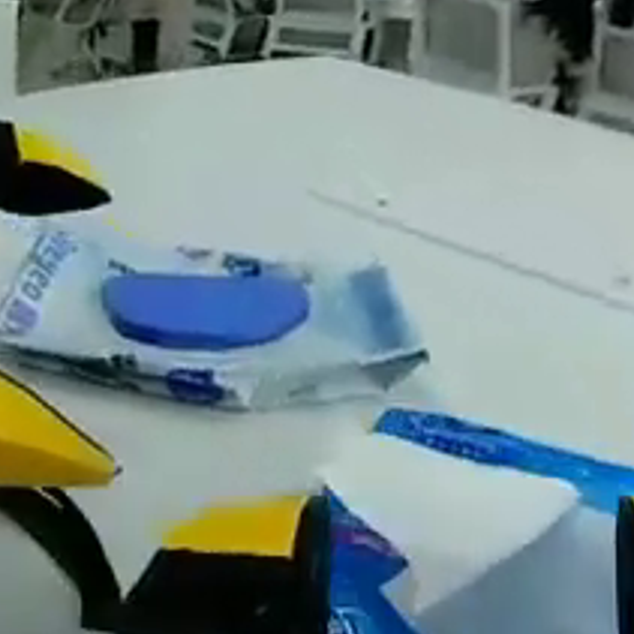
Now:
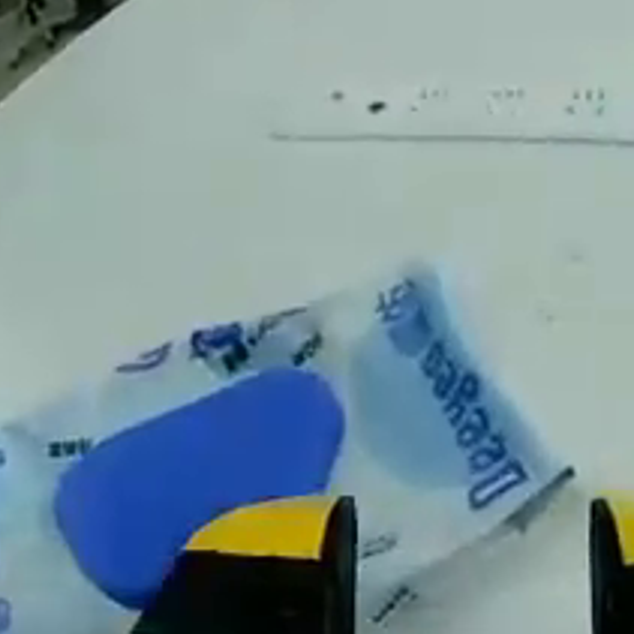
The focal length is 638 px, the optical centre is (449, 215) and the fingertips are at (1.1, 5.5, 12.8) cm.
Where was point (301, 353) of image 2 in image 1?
[296, 282]
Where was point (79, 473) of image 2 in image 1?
[123, 280]
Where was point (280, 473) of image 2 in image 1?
[263, 318]
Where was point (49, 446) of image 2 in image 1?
[109, 260]
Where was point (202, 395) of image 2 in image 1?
[221, 276]
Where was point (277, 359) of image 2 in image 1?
[279, 278]
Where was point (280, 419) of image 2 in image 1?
[269, 299]
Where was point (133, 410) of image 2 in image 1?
[173, 267]
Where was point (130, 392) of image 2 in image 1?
[175, 260]
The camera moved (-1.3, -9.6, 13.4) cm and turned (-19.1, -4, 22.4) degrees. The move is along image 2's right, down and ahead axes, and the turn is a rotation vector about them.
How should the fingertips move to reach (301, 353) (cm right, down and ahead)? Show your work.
In image 1: (296, 282)
Lens distortion: small
Without the rotation = (296, 282) rotated by (19.1, 4, -22.4) degrees = (336, 118)
Disparity in y = 118 − 353 = -235 px
Pixels from centre = 118 − 215 = -97 px
Depth = (focal length × move down − pixels from centre × move ahead) / disparity = (638 × (-9.6) − (-97) × 13.4) / (-235) = (-6124.8 − (-1299.8)) / (-235) = -4825 / (-235) = 20.5 cm
Right of the camera ≈ -4.9 cm
Down from the camera ≈ 4.6 cm
Offset = (right, down, depth) − fingertips = (-4.9, 4.6, 20.5) − (1.1, 5.5, 12.8) = (-6.0, -0.9, 7.7) cm
Would the fingertips close on that exact spot? no
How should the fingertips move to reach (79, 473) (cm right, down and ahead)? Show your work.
In image 1: (123, 280)
Lens distortion: too large to triangulate
Depth ≈ 18.0 cm
Right of the camera ≈ -12.8 cm
Down from the camera ≈ 8.9 cm
Offset = (right, down, depth) − fingertips = (-12.8, 8.9, 18.0) − (1.1, 5.5, 12.8) = (-13.9, 3.4, 5.2) cm
Would the fingertips close on that exact spot? no
